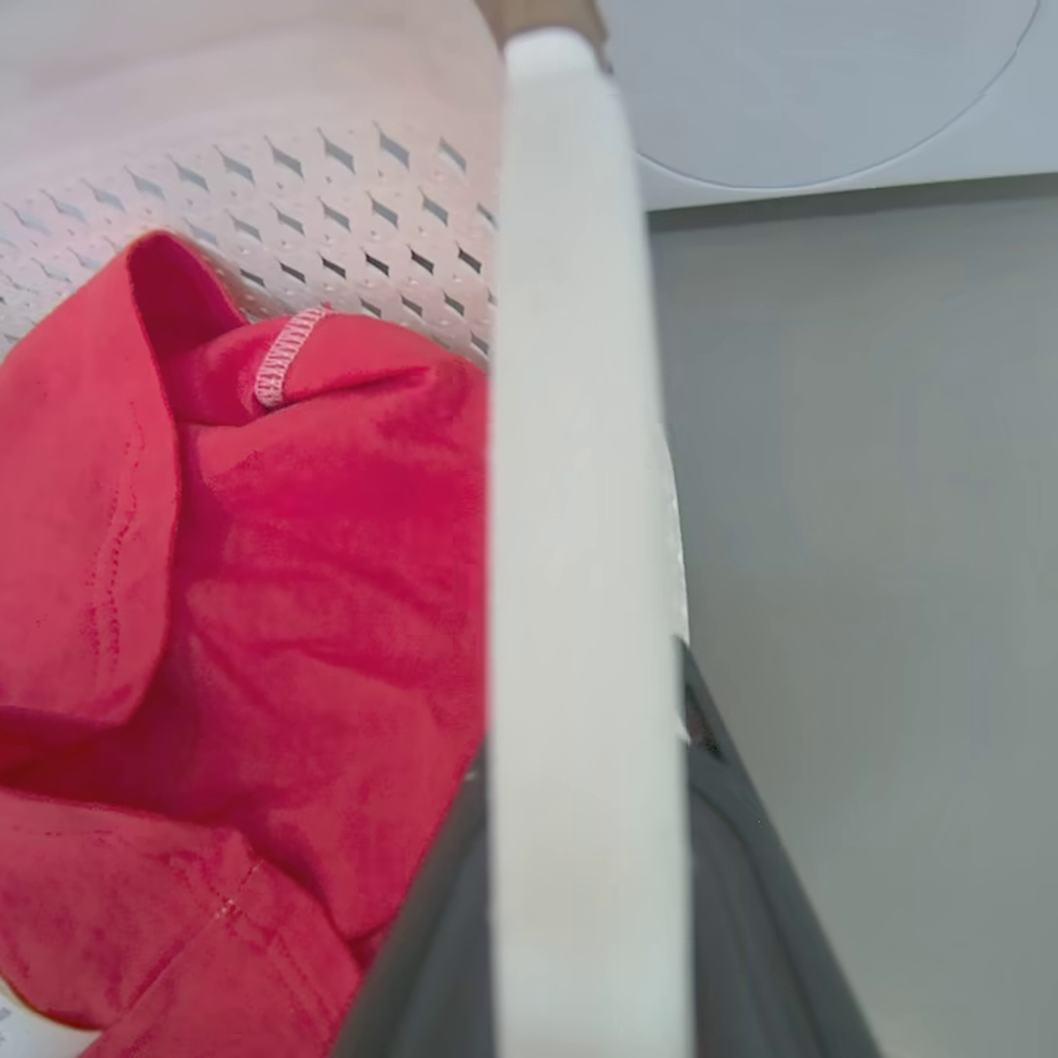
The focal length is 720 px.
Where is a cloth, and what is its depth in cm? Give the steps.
Location: (165, 714)
Opposite edges: (15, 987), (345, 316)
Apparent size = √((345 - 15)² + (987 - 316)²) = 748 px
Real size ≈ 15.8 cm
Depth = focal length · real size / apparent size = 720 · 15.8 / 748 = 15.2 cm
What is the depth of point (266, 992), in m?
0.148
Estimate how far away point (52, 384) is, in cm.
16.0
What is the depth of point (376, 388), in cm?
15.6
